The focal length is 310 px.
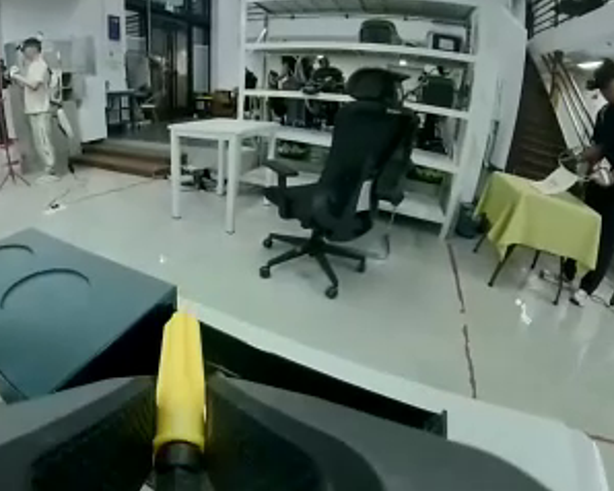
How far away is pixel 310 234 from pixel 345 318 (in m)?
0.958

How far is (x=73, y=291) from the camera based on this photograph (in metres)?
0.215

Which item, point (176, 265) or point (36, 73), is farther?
point (36, 73)

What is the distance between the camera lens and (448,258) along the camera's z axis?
98.64 inches

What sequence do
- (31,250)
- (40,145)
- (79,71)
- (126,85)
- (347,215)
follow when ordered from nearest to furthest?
(31,250), (347,215), (40,145), (79,71), (126,85)

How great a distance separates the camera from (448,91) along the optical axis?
2.488 meters

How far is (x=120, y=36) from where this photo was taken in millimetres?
4411

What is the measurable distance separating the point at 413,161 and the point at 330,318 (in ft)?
5.408

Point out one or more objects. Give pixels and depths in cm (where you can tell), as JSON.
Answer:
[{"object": "office chair", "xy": [334, 192], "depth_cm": 161.3}, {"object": "handle", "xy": [180, 382]}]

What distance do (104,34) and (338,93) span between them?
465.3cm

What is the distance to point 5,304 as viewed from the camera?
0.175 m

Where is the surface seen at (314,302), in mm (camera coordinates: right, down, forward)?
(45, 306, 1750)

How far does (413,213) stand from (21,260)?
2.919 metres

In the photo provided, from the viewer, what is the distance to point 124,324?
20.0 centimetres

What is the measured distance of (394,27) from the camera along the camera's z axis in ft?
7.967

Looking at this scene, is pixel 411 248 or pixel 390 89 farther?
pixel 411 248

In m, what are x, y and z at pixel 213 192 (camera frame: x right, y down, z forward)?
(-0.930, -0.543, 3.065)

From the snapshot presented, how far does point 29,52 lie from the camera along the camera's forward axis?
2397 mm
